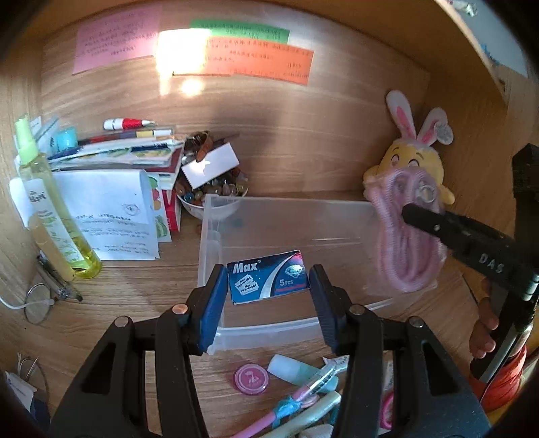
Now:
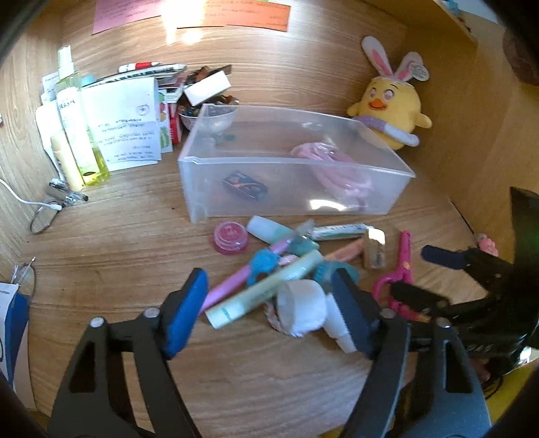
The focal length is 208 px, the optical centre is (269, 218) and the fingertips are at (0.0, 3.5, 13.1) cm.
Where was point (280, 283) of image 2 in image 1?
[302, 429]
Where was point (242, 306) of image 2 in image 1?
out of view
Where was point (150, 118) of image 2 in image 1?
[141, 219]
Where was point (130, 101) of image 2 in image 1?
[114, 197]
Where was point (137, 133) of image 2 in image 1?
[128, 230]
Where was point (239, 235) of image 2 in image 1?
[261, 381]
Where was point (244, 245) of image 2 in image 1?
[265, 386]
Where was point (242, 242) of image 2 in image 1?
[264, 385]
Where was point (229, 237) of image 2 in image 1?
[251, 384]
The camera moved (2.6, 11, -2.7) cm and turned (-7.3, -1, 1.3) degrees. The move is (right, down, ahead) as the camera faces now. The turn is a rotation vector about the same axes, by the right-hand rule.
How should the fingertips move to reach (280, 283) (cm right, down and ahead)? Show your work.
Same point in image 1: (302, 429)
Lens distortion: too large to triangulate
Depth ≈ 15.4 cm
Right of the camera = (x - centre x) · depth / focal length = (280 - 269) · 15.4 / 208 = 0.8 cm
Down from the camera = (y - centre y) · depth / focal length = (283 - 218) · 15.4 / 208 = 4.8 cm
From the fingertips = (right, down, depth) - fingertips = (0.8, 4.8, 15.4) - (0.0, 3.5, 13.1) = (0.8, 1.3, 2.3) cm
Between the fingers? no
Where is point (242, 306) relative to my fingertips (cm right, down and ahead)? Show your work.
Same point in image 1: out of view, so can't triangulate
Depth ≈ 14.1 cm
Right of the camera ≈ -2.0 cm
Down from the camera ≈ 6.4 cm
From the fingertips = (right, down, depth) - fingertips = (-2.0, 6.4, 14.1) - (0.0, 3.5, 13.1) = (-2.0, 2.9, 1.0) cm
Between the fingers? no
